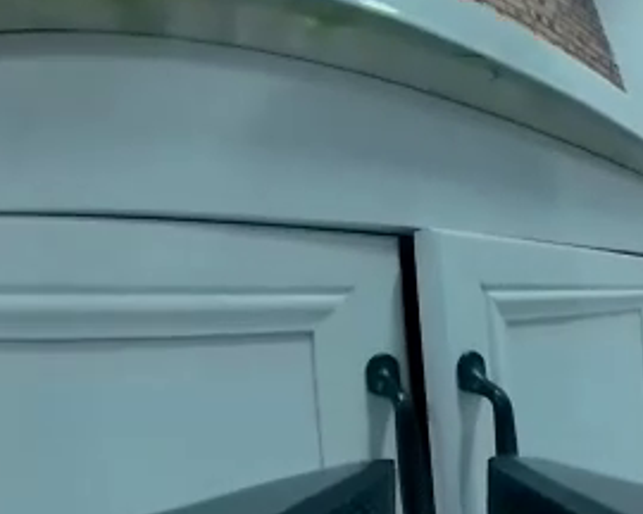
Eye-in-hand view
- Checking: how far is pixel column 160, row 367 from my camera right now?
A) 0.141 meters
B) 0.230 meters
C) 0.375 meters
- A
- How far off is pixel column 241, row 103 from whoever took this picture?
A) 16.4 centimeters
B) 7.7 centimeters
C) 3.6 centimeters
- A
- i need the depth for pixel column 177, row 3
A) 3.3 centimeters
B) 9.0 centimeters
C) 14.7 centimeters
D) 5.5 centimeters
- C
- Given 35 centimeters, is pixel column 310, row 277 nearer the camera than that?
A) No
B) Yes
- B
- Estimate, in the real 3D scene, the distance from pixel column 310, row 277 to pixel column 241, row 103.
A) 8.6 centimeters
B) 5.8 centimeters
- A
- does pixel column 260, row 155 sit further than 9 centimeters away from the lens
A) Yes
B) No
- A
